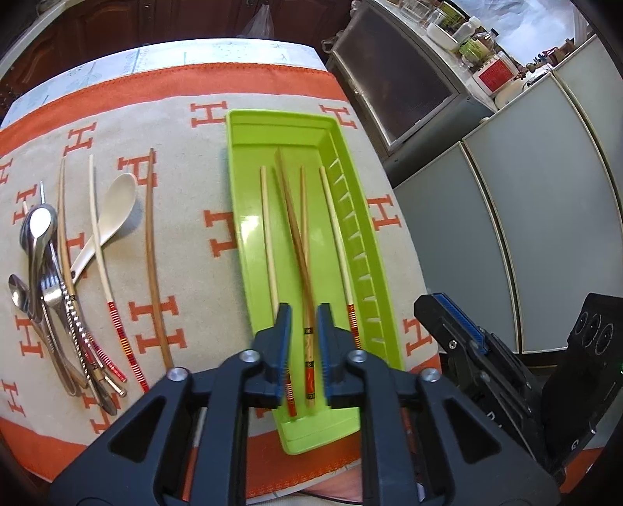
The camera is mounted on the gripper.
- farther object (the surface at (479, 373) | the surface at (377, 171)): the surface at (377, 171)
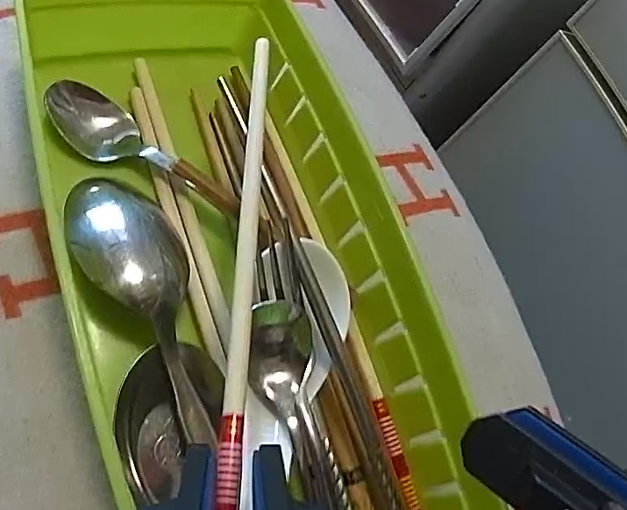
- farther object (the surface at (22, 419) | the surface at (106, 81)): the surface at (106, 81)
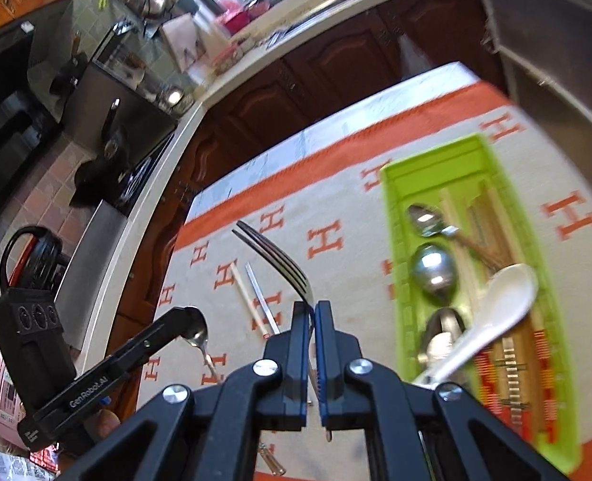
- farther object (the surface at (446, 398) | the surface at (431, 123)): the surface at (431, 123)
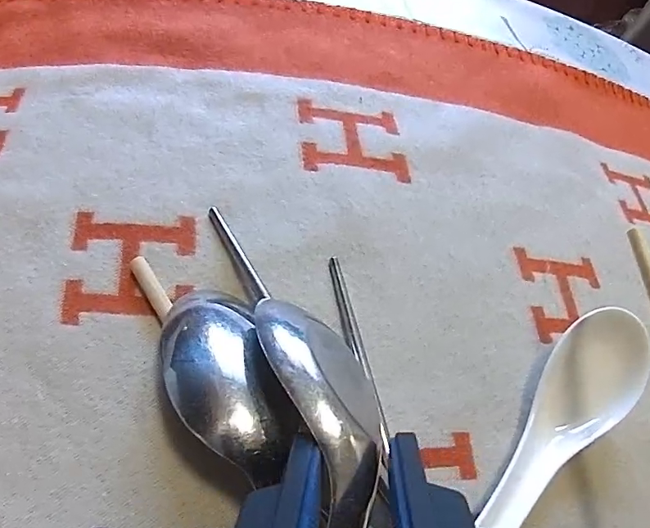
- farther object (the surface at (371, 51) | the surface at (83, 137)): the surface at (371, 51)
